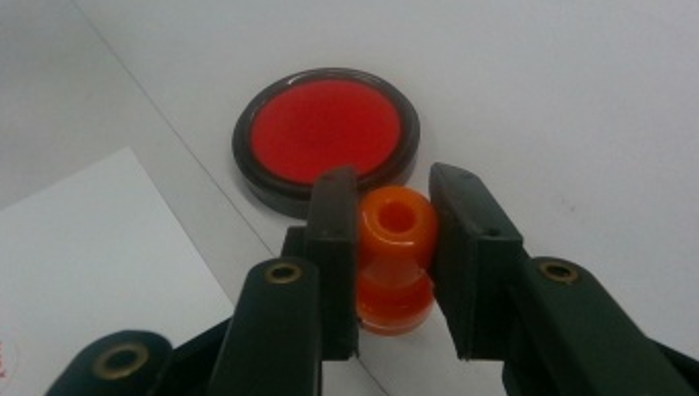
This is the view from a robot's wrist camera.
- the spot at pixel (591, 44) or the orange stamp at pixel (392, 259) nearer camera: the orange stamp at pixel (392, 259)
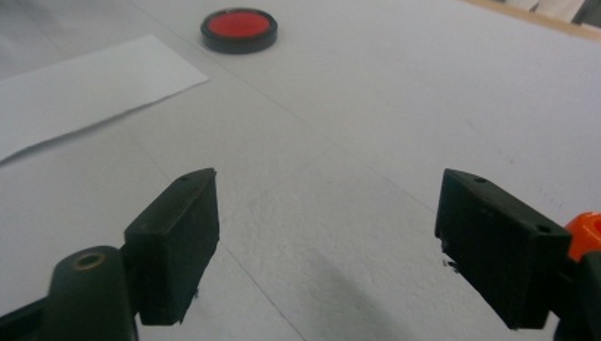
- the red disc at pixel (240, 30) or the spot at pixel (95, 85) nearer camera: the spot at pixel (95, 85)
